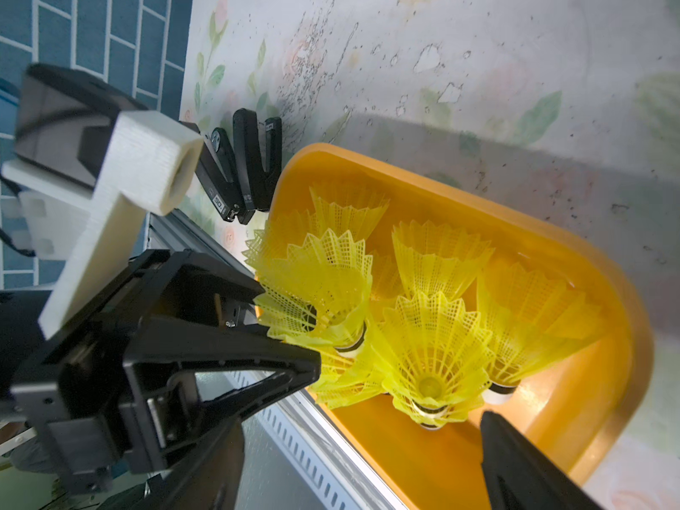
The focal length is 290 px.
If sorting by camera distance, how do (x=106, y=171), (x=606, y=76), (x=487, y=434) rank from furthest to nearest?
(x=606, y=76) > (x=106, y=171) > (x=487, y=434)

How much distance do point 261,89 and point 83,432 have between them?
36.9 centimetres

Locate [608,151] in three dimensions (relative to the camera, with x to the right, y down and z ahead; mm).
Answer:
(150, -54, 155)

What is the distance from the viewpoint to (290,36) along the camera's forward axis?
0.337 m

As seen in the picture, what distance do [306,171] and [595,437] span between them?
0.221 metres

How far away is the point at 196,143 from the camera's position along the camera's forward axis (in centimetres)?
12.5

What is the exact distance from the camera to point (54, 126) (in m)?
0.108

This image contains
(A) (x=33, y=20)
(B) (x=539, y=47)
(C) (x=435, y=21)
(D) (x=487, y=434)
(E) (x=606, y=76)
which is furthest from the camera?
(A) (x=33, y=20)

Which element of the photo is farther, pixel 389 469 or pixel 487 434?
pixel 389 469

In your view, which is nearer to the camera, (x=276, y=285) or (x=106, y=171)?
(x=106, y=171)

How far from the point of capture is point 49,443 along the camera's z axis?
113mm

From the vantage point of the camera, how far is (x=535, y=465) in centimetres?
6.6

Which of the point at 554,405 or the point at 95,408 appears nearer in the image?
the point at 95,408

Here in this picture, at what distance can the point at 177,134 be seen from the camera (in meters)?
0.116

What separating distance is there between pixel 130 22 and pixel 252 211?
44.5 cm

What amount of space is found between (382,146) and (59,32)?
584 millimetres

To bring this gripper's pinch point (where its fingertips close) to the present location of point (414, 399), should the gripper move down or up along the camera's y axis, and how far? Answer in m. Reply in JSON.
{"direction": "down", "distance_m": 0.019}

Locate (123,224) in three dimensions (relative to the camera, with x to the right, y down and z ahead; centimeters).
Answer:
(-9.3, -1.2, 12.8)

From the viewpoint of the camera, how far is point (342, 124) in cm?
28.5

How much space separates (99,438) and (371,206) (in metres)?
0.189

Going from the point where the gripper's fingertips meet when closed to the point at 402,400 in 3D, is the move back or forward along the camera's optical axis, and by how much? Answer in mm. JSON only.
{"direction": "forward", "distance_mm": 62}

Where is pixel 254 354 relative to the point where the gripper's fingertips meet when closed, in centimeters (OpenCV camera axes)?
(-4.4, -1.0, 3.9)

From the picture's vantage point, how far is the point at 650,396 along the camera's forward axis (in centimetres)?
14.2

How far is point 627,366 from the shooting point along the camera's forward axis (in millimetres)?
103

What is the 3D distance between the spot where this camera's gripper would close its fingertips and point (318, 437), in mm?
253

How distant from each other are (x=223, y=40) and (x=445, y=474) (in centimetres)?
55.1

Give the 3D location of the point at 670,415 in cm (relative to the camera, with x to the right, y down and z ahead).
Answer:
(17.1, 7.7, 13.7)
